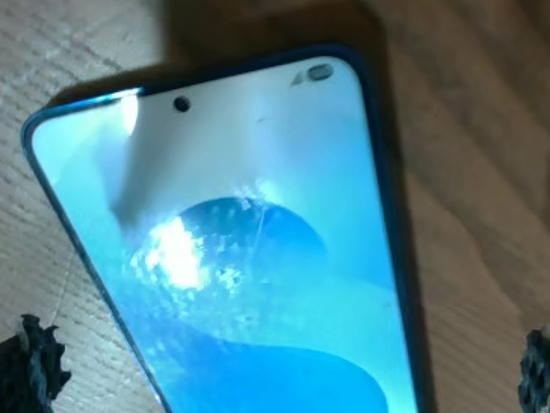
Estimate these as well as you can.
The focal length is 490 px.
jaw alignment to the phone at (210, 174) ... left 1.7 cm / up 2.9 cm
fingers to the phone at (210, 174) forward along the gripper's axis ... 2.7 cm
